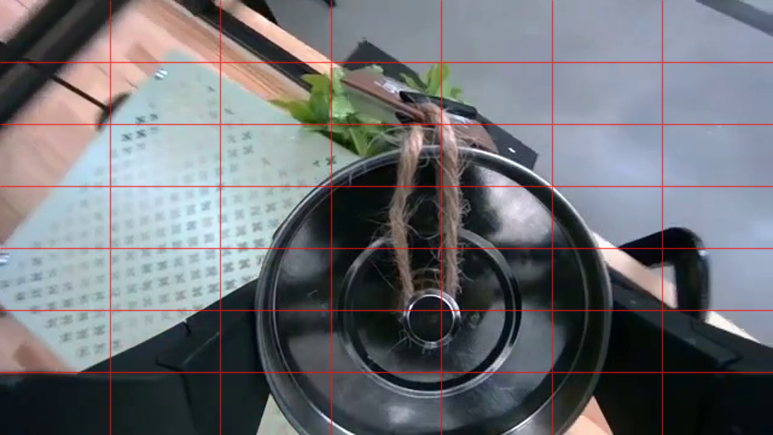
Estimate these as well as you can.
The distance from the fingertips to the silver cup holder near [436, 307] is 25mm.
